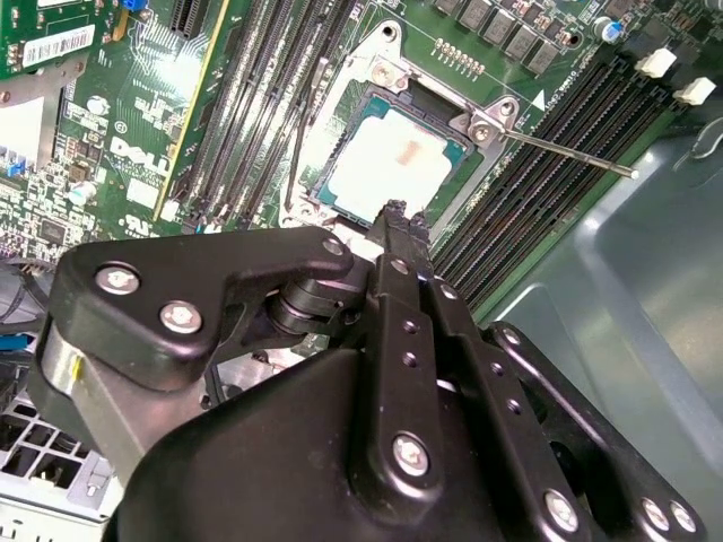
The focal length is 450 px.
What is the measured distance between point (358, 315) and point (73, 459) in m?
0.219

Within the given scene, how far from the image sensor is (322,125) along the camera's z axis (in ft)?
0.615

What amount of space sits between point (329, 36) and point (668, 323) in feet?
0.520

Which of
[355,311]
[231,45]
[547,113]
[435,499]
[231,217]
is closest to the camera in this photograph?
[435,499]

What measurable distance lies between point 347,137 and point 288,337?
0.107m

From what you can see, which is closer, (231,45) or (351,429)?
(351,429)

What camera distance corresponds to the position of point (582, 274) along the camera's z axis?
0.648 feet

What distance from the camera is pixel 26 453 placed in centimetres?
23.1

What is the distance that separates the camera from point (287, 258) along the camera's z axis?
0.100m

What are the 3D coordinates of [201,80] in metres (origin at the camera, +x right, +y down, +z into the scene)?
(-0.053, -0.063, 0.148)

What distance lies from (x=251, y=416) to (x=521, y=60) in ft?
0.538

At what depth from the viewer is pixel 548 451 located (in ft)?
0.249

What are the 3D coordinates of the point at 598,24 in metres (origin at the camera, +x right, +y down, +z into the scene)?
(0.087, -0.089, 0.161)

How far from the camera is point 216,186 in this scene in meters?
0.202

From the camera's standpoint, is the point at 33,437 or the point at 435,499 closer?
the point at 435,499

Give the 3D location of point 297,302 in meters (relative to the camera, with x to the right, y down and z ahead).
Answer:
(-0.015, 0.008, 0.108)

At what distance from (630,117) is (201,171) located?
7.10 inches

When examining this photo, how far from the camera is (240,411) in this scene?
64 millimetres

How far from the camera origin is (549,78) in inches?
6.85

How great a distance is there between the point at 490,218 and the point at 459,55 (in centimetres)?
7.4

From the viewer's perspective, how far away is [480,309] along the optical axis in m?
0.242

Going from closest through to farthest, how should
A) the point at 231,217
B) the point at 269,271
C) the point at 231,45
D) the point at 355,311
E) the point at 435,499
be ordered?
the point at 435,499
the point at 269,271
the point at 355,311
the point at 231,45
the point at 231,217

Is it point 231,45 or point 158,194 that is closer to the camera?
point 231,45
